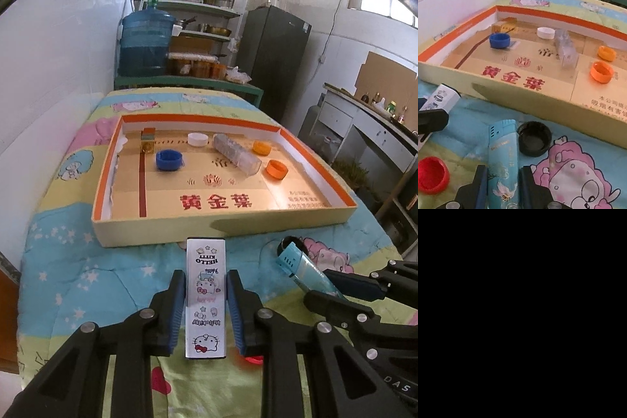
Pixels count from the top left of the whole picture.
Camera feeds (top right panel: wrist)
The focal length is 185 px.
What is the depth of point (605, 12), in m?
0.426
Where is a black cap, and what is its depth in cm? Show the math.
Position in the image: (534, 137)
Endpoints: (533, 121), (537, 157)
Size in pixels = √((537 - 533)² + (157 - 121)²) = 36 px
Actual size ≈ 3.1 cm
Distance from the camera = focal length × actual size / size in pixels = 185 × 3.1 / 36 = 15.9 cm
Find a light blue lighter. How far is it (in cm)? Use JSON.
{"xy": [504, 175], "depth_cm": 11.6}
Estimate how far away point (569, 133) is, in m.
0.162
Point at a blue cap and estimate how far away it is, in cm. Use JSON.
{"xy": [499, 40], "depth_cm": 25.2}
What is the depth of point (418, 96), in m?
0.202
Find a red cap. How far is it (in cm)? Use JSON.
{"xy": [429, 175], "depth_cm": 14.1}
